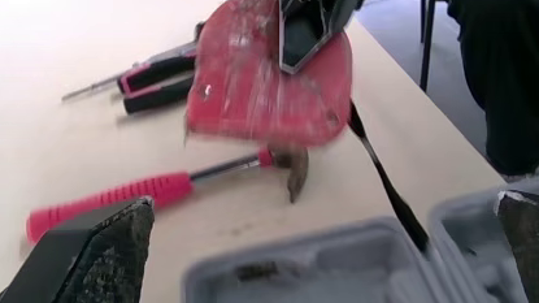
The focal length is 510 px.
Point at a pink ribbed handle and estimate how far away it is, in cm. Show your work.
Location: (168, 189)
Endpoints: (26, 227), (191, 182)
Apparent span = √((191 − 26)² + (227 − 182)²) = 171 px
Real span ≈ 9.9 cm
Distance = focal length × real span / apparent span = 510 × 9.9 / 171 = 29.5 cm
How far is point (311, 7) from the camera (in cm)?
18.5
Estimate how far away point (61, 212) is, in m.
0.301
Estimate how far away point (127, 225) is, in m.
0.086
